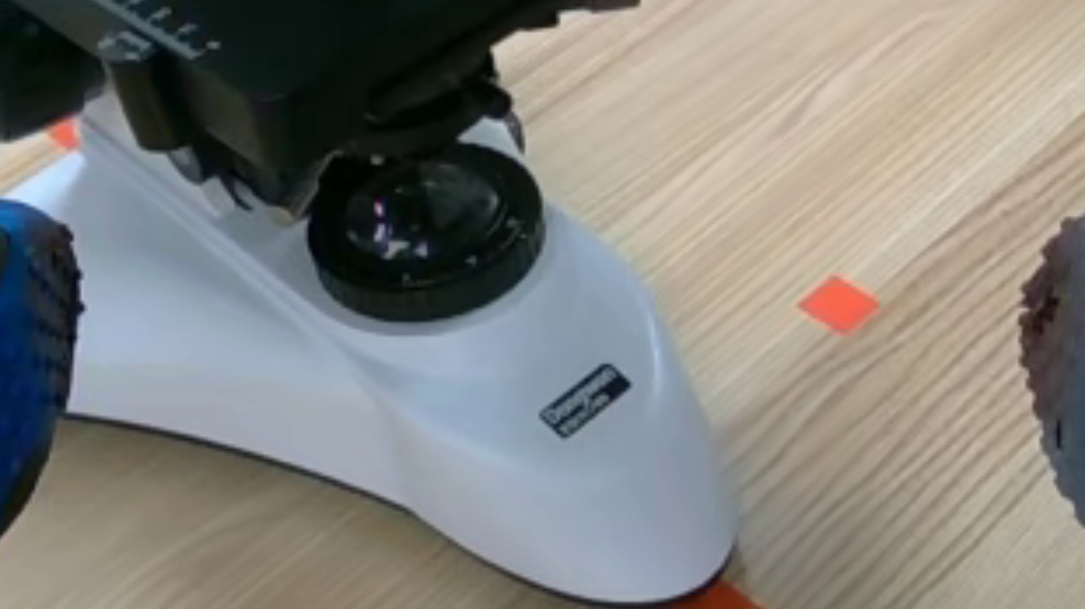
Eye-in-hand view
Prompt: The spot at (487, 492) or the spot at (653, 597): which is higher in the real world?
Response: spot at (487, 492)

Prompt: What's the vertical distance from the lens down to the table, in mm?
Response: 318

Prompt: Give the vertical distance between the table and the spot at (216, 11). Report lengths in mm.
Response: 184

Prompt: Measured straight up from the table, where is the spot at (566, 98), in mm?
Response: 0

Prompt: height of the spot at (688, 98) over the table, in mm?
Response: 0

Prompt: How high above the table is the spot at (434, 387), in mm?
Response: 65

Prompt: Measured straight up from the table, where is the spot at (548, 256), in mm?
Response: 72

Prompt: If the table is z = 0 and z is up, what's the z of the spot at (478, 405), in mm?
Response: 62

